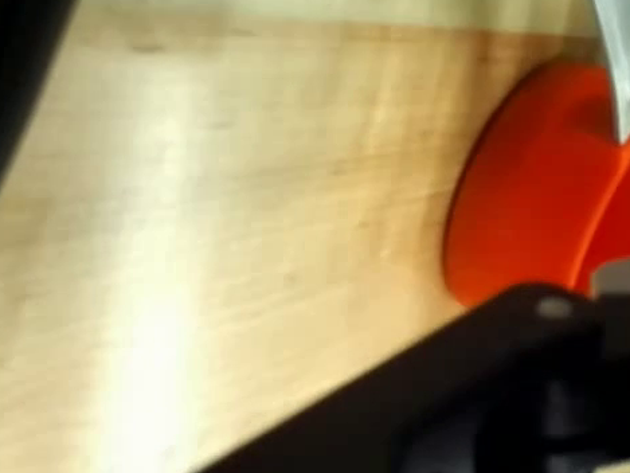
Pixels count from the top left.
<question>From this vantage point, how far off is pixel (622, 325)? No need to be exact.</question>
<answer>12 cm</answer>
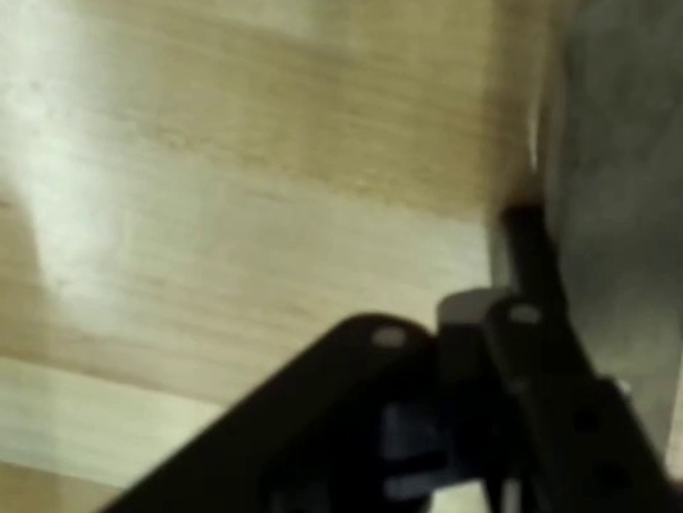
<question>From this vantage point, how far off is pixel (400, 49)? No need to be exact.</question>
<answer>16 cm</answer>
